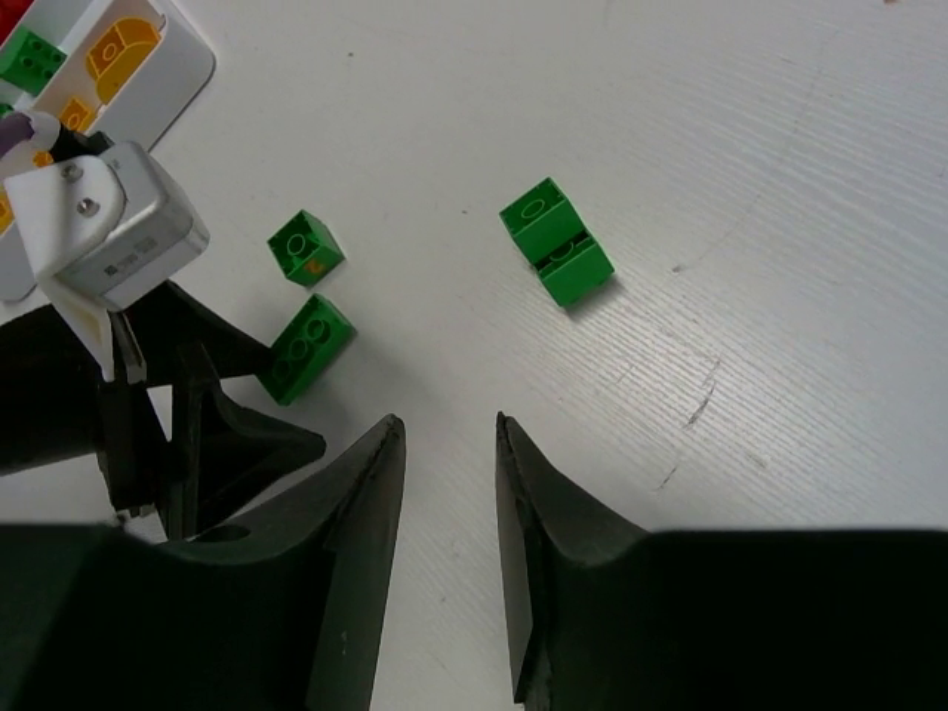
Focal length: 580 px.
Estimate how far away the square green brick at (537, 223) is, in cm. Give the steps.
Real span ≈ 3.1 cm
Endpoints: (514, 241), (569, 201)
Span in pixels = √((569 − 514)² + (241 − 201)²) = 68 px
Distance from the camera = focal length × real span / span in pixels = 580 × 3.1 / 68 = 26.4 cm
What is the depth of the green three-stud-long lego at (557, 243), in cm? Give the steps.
Real span ≈ 2.9 cm
Endpoints: (531, 261), (582, 226)
Span in pixels = √((582 − 531)² + (261 − 226)²) = 62 px
Distance from the camera = focal length × real span / span in pixels = 580 × 2.9 / 62 = 27.1 cm
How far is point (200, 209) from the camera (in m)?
0.42
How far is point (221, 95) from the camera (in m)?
0.43
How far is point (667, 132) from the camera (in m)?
0.30
